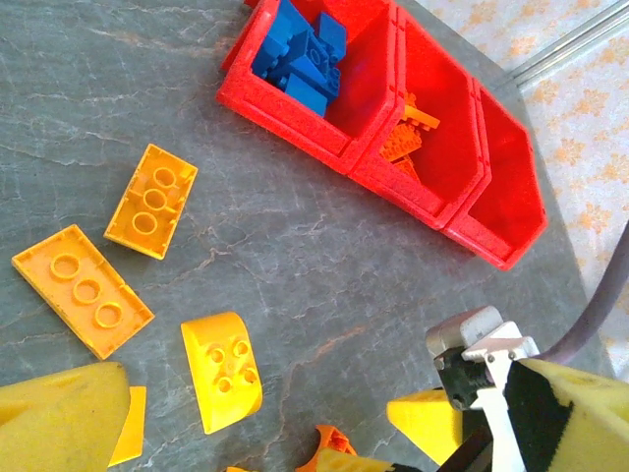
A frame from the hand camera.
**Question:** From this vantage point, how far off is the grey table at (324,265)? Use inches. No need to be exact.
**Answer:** Around 12 inches.

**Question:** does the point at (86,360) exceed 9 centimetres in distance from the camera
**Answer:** yep

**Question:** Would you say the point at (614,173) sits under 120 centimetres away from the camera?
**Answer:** yep

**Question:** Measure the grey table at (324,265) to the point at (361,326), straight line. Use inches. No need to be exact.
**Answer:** roughly 2 inches

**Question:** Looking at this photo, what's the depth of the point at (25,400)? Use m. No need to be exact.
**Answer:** I'd estimate 0.07 metres.

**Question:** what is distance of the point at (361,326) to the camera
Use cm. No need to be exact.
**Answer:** Maybe 31 centimetres.

